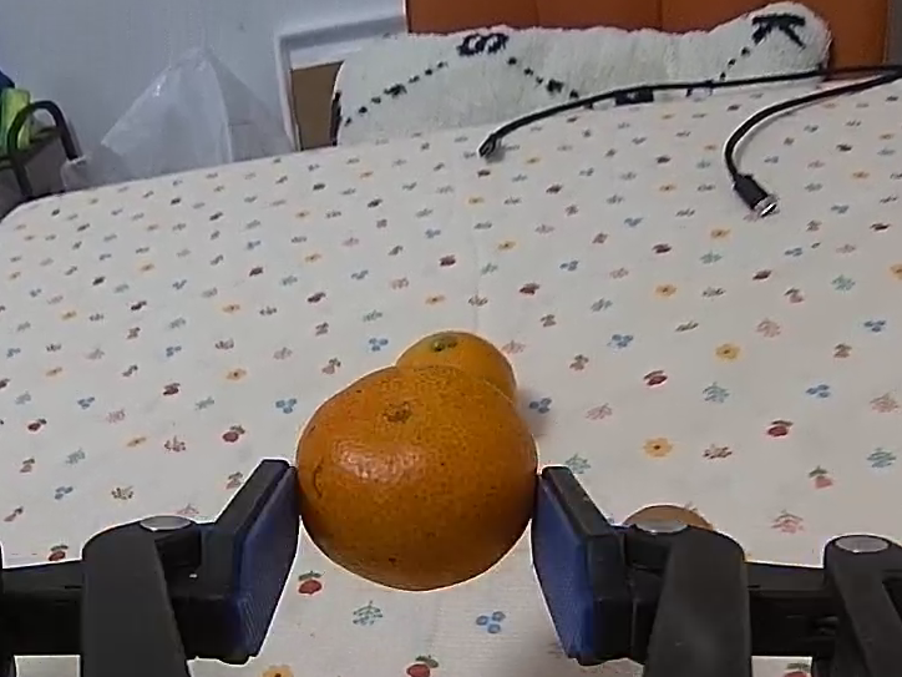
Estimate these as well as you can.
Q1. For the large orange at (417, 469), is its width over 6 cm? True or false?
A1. false

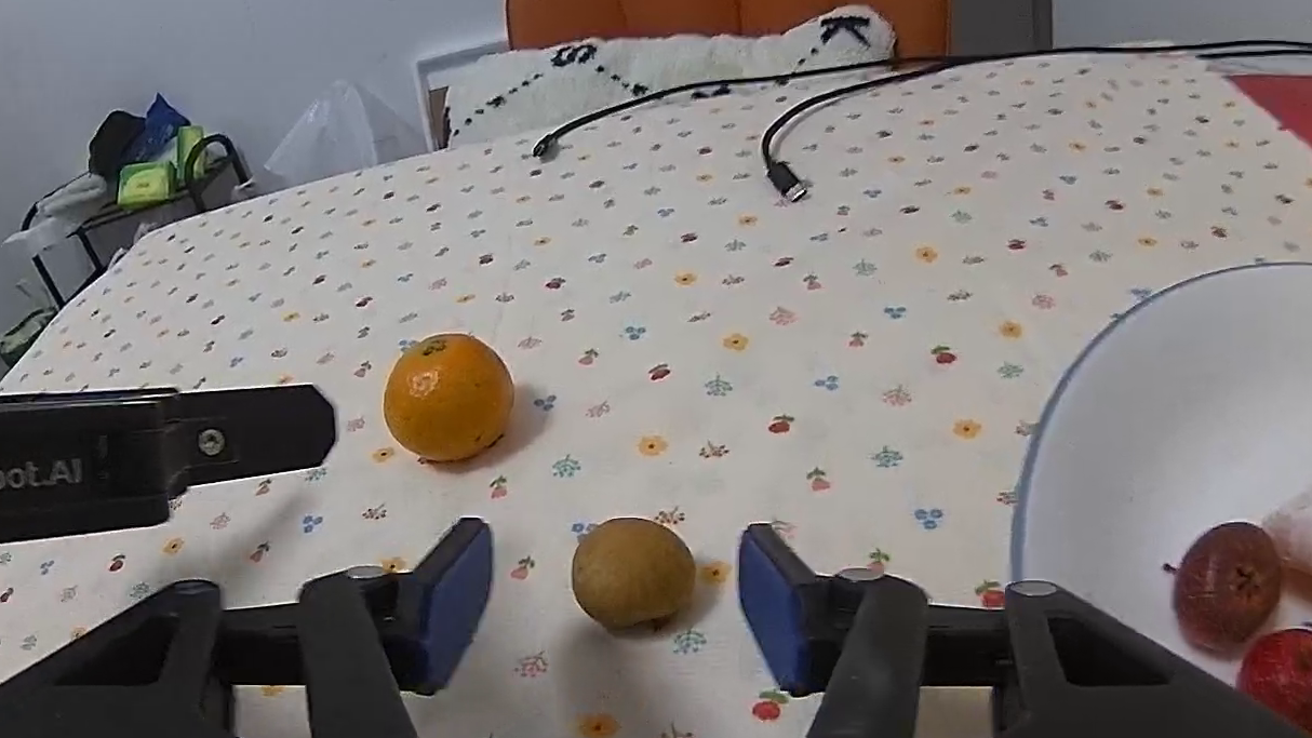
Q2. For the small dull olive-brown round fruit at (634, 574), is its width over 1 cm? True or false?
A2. true

